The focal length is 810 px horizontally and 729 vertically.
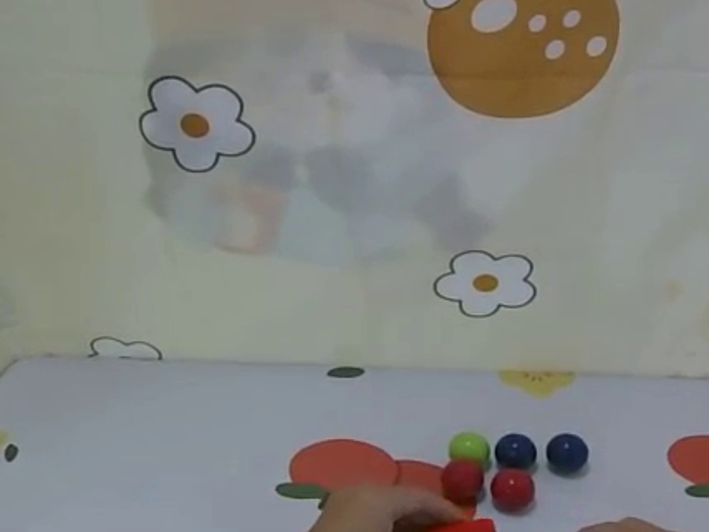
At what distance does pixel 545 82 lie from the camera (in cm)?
58.8

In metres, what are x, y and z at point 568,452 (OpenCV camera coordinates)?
(0.179, 0.172, 0.668)

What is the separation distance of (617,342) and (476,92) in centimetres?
31.2

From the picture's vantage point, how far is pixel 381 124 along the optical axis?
634 millimetres

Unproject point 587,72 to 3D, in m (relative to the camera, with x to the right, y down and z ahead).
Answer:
(0.168, -0.154, 0.578)

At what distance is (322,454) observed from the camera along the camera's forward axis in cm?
69.7

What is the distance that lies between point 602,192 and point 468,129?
126 mm

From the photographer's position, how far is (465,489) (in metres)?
0.65

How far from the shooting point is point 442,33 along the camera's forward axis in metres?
0.58

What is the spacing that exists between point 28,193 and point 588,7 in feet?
1.62

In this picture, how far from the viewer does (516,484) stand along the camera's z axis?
0.62 metres

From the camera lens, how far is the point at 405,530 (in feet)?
1.82

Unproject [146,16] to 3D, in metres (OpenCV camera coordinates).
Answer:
(-0.150, -0.201, 0.602)

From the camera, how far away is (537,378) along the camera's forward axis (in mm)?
792

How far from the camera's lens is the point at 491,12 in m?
0.56
